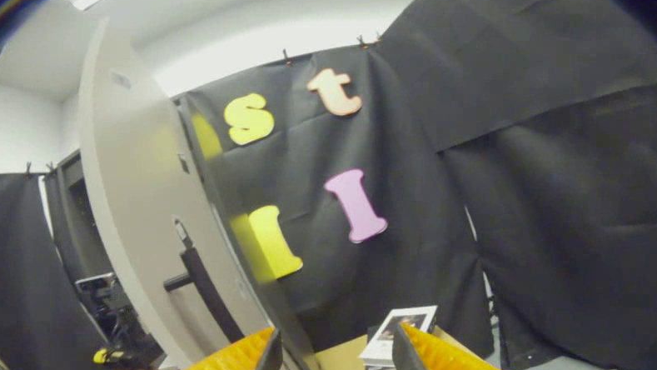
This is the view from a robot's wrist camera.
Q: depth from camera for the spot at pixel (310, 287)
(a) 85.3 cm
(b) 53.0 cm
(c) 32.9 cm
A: (a) 85.3 cm
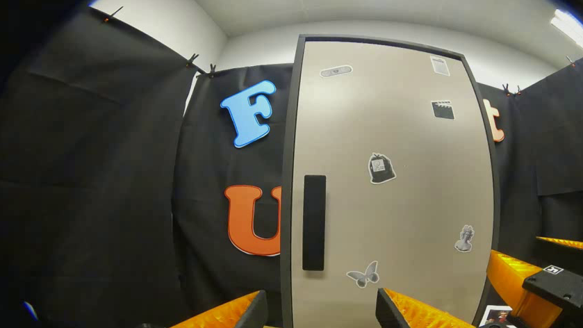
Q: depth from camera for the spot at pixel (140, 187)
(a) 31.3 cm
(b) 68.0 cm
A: (b) 68.0 cm
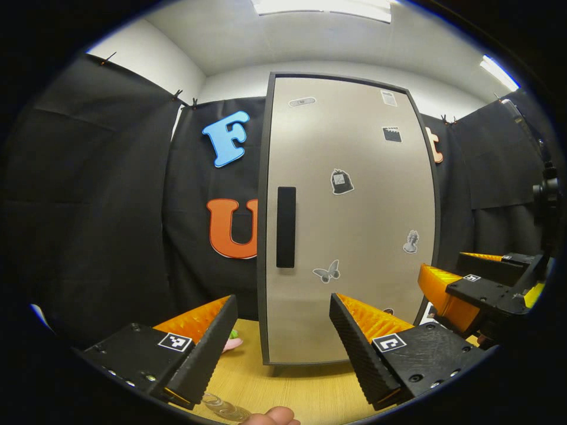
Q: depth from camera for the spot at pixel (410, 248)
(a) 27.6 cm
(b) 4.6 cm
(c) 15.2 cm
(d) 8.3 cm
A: (a) 27.6 cm
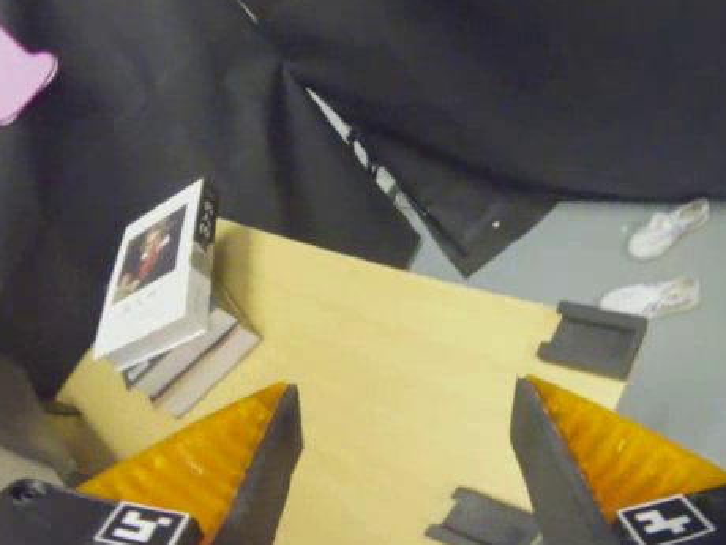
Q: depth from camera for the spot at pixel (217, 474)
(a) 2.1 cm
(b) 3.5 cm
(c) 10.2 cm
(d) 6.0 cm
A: (c) 10.2 cm
